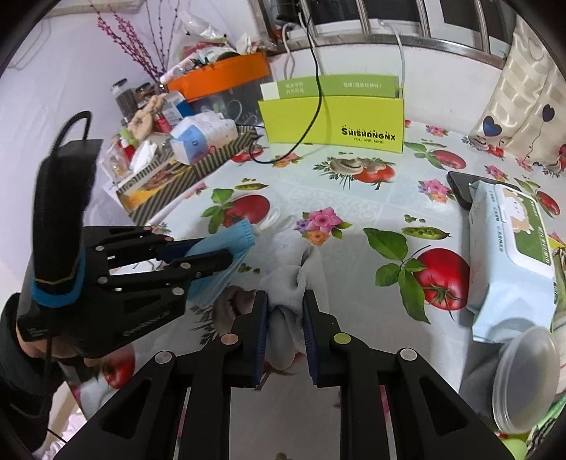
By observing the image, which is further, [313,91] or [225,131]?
[225,131]

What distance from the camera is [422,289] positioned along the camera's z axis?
156 mm

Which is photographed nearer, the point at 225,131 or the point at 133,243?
the point at 133,243

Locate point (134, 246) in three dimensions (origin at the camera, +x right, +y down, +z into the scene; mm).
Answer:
(-118, 5, 144)

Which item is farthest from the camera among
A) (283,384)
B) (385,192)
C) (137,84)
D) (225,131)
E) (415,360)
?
(137,84)

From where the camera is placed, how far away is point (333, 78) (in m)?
0.268

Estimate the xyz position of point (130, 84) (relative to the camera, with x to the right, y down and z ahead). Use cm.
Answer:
(-66.4, -68.3, 58.5)

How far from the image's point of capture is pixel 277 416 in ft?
0.387

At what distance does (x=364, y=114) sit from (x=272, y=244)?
0.835 feet

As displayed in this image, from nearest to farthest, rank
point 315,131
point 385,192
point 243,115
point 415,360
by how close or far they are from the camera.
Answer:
1. point 415,360
2. point 385,192
3. point 315,131
4. point 243,115

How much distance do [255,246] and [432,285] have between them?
7.18 inches

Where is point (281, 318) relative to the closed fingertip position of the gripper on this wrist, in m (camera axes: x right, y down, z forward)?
(-0.001, 0.005, -0.017)

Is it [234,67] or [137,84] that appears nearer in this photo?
[234,67]

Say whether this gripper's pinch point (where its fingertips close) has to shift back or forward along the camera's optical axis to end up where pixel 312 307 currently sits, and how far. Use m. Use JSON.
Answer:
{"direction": "back", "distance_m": 0.027}

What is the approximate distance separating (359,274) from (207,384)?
0.159 m

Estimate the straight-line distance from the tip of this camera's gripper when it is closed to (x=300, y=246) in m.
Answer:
0.035

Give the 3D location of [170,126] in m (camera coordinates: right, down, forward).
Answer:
(-0.358, -0.367, 0.561)

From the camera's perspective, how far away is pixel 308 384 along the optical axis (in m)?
0.131

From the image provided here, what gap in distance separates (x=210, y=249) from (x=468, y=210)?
29.3 centimetres

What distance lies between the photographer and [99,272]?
0.348ft

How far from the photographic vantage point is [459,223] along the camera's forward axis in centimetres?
18.7

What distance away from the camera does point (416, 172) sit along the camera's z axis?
262mm

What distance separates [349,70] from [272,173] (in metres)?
0.347

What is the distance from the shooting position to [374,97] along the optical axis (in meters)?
0.256

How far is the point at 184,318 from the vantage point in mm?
191

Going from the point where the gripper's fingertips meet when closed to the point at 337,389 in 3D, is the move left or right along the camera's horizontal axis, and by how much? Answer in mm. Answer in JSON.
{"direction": "right", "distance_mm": 38}

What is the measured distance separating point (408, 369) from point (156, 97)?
0.811m
